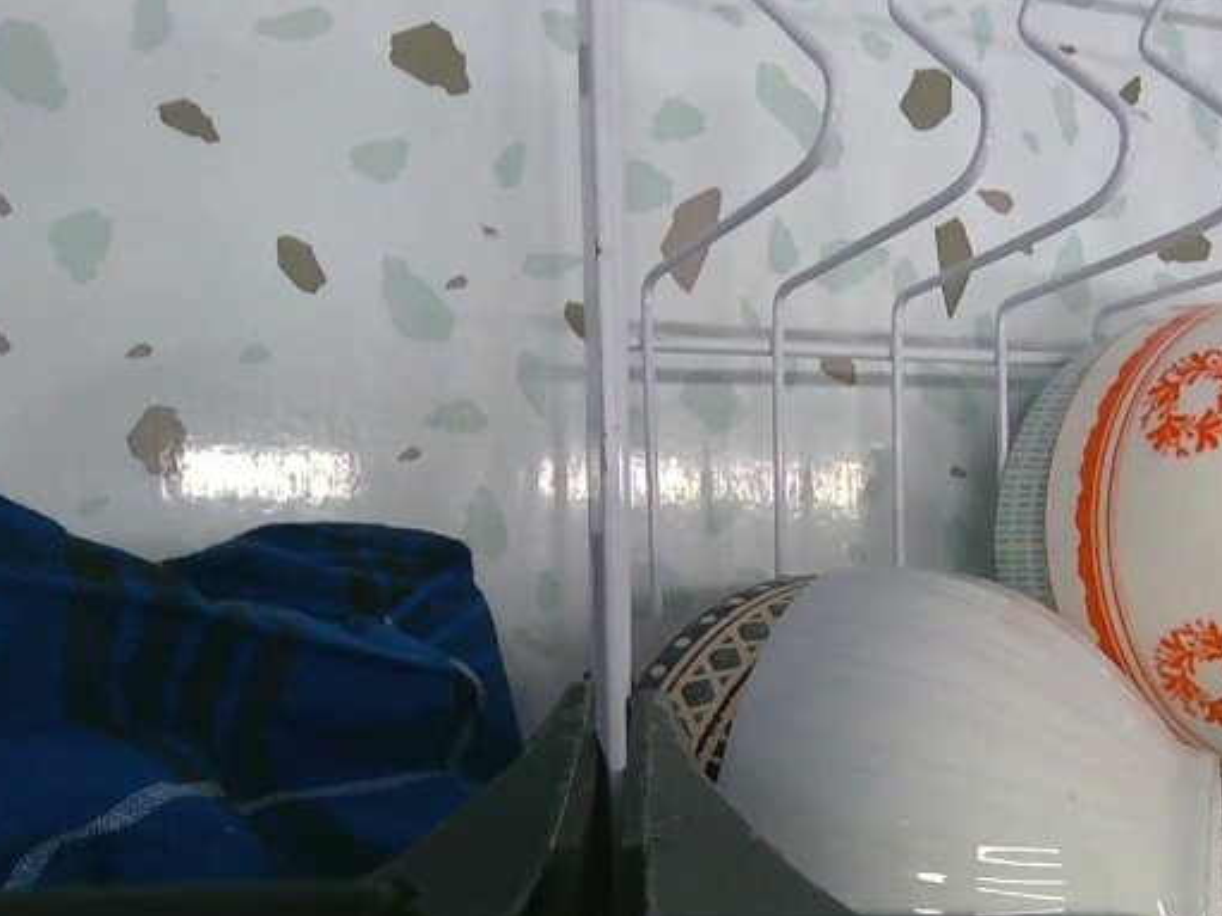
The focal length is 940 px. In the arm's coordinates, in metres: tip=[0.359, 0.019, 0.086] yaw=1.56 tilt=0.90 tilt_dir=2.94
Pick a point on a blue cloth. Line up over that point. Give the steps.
Blue cloth: pixel (280, 701)
Spot straight below the gripper: (560, 667)
Error right in the image ~ -0.052 m
Error up in the image ~ 0.001 m
Image right, in the arm's axes = (cos(yaw), sin(yaw)) = (cos(1.56), sin(1.56)) = (0.011, 1.000)
Image up, in the arm's axes = (-sin(yaw), cos(yaw)) = (-1.000, 0.011)
Move = error right * image right + error up * image up = -0.052 * (0.011, 1.000) + 0.001 * (-1.000, 0.011) = (-0.002, -0.052) m
New position = tip + move = (0.359, 0.019) + (-0.002, -0.052) = (0.357, -0.033) m
Distance to move = sqrt((-0.002)**2 + (-0.052)**2) = 0.052 m
Lined up already (within 0.02 m)? 0.052 >= 0.02, so no
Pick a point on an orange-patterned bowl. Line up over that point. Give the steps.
Orange-patterned bowl: pixel (1220, 465)
Spot straight below the gripper: (560, 667)
Error right in the image ~ 0.120 m
Error up in the image ~ 0.043 m
Image right, in the arm's axes = (cos(yaw), sin(yaw)) = (cos(1.56), sin(1.56)) = (0.011, 1.000)
Image up, in the arm's axes = (-sin(yaw), cos(yaw)) = (-1.000, 0.011)
Move = error right * image right + error up * image up = 0.120 * (0.011, 1.000) + 0.043 * (-1.000, 0.011) = (-0.042, 0.120) m
New position = tip + move = (0.359, 0.019) + (-0.042, 0.120) = (0.317, 0.139) m
Distance to move = sqrt((-0.042)**2 + 0.120**2) = 0.127 m
Lined up already (within 0.02 m)? 0.127 >= 0.02, so no
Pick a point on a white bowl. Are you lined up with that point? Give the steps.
White bowl: pixel (943, 756)
Spot straight below the gripper: (560, 667)
Error right in the image ~ 0.045 m
Error up in the image ~ -0.007 m
Image right, in the arm's axes = (cos(yaw), sin(yaw)) = (cos(1.56), sin(1.56)) = (0.011, 1.000)
Image up, in the arm's axes = (-sin(yaw), cos(yaw)) = (-1.000, 0.011)
Move = error right * image right + error up * image up = 0.045 * (0.011, 1.000) + (-0.007) * (-1.000, 0.011) = (0.007, 0.045) m
New position = tip + move = (0.359, 0.019) + (0.007, 0.045) = (0.366, 0.064) m
Distance to move = sqrt(0.007**2 + 0.045**2) = 0.046 m
Lined up (within 0.02 m)? 0.046 >= 0.02, so no
